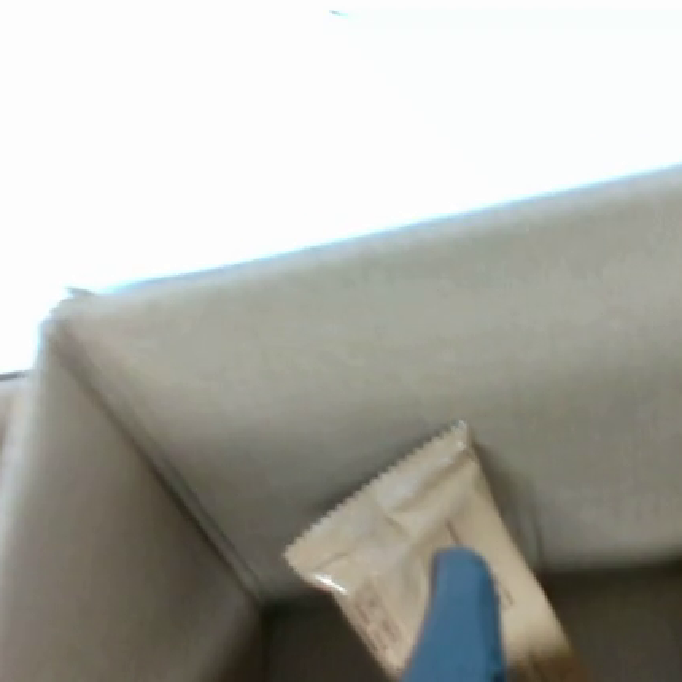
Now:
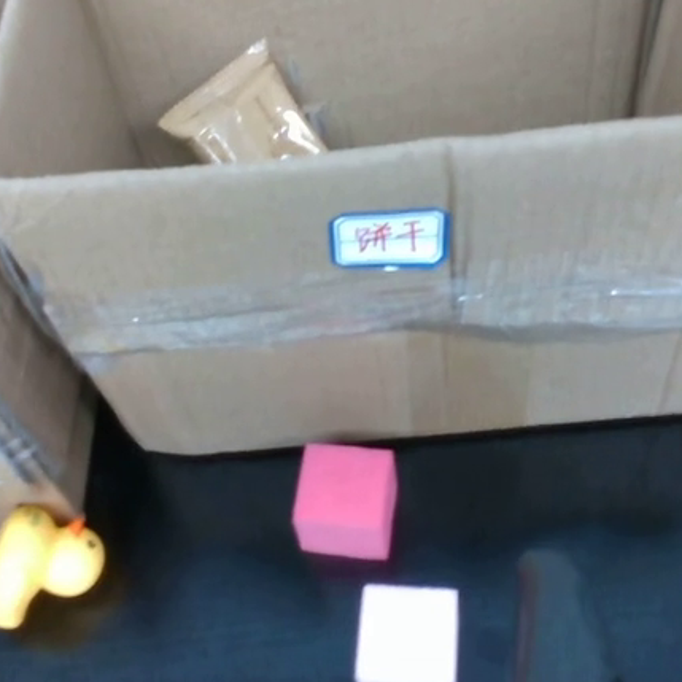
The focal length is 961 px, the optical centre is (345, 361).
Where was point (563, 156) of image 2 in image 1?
out of view
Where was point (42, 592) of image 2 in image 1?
out of view
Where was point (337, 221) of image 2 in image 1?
out of view
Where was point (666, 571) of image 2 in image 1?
out of view
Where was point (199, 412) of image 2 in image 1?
out of view
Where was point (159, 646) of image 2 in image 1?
out of view
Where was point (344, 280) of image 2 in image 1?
out of view
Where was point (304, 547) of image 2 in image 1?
out of view
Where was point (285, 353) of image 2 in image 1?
out of view
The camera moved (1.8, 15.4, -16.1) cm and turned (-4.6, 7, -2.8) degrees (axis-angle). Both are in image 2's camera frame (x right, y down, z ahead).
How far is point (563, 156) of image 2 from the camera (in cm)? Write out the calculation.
In image 1: out of view, so can't triangulate
Estimated depth ~ 30.2 cm
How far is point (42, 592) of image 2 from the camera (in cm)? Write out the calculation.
In image 1: out of view, so can't triangulate
Estimated depth ~ 42.7 cm
